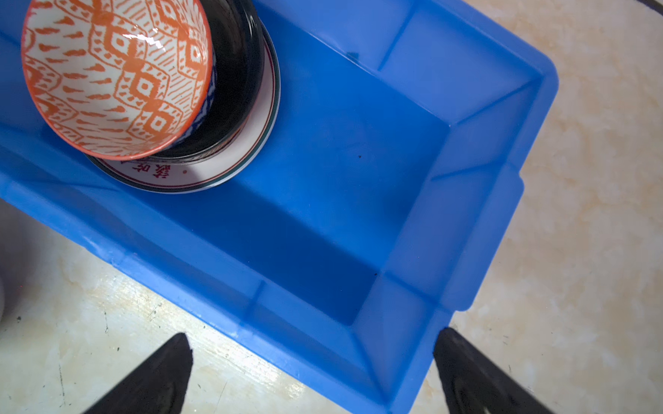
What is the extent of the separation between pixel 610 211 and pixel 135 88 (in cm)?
46.2

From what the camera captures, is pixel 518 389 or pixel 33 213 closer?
pixel 518 389

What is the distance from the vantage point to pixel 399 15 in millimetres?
185

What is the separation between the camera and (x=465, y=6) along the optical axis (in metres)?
0.169

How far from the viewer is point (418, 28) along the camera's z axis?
18.8cm

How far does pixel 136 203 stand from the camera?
0.212 m

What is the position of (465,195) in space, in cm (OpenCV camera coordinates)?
(9.6, -0.8, 19.0)

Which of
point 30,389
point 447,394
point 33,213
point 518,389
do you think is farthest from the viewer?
point 30,389

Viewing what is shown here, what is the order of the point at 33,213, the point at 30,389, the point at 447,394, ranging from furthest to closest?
1. the point at 30,389
2. the point at 33,213
3. the point at 447,394

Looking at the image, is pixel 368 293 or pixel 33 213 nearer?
pixel 33 213

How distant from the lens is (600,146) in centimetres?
29.5

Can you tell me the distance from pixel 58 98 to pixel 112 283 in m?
0.150

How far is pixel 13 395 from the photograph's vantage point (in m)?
0.203

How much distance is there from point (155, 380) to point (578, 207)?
0.382 m

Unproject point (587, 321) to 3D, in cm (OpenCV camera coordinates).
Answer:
(26.1, 10.9, 28.3)

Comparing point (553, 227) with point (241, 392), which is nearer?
point (241, 392)

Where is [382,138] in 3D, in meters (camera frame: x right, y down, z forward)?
(0.049, -0.065, 0.256)

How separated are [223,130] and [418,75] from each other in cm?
17.3

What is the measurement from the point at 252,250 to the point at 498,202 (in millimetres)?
195

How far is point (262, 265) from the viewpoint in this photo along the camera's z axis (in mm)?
234

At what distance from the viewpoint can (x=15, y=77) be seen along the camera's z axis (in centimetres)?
17.7

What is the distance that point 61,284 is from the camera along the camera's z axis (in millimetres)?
212

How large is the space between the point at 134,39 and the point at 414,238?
256 millimetres
